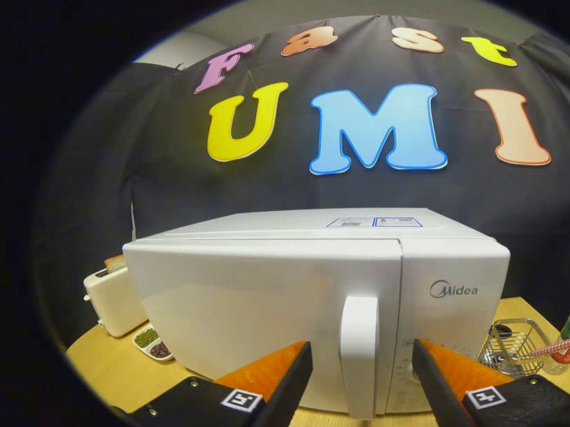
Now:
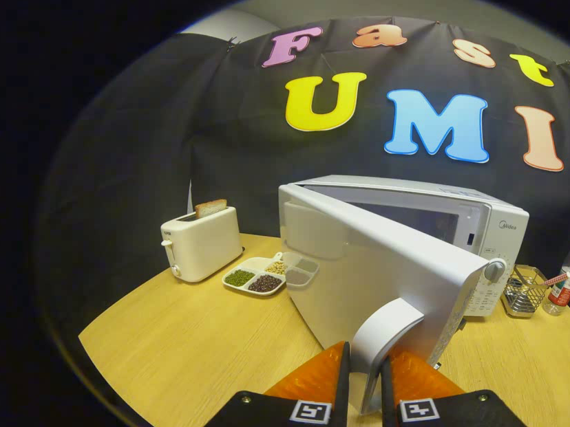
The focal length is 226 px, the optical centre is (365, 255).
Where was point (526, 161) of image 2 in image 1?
[501, 156]
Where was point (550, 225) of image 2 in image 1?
[545, 239]
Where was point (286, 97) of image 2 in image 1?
[209, 124]
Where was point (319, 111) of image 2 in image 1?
[238, 135]
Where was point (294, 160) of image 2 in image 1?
[218, 196]
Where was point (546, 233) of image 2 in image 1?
[542, 253]
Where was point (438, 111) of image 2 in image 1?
[373, 110]
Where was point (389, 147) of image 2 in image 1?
[315, 167]
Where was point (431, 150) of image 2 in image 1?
[368, 161]
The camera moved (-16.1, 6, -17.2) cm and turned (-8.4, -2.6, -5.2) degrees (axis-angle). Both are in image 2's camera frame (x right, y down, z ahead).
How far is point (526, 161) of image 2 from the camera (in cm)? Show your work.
In image 1: (501, 156)
Lens distortion: too large to triangulate
Depth ≈ 53.3 cm
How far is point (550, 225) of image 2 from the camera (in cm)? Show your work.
In image 1: (545, 239)
Lens distortion: too large to triangulate
Depth ≈ 56.5 cm
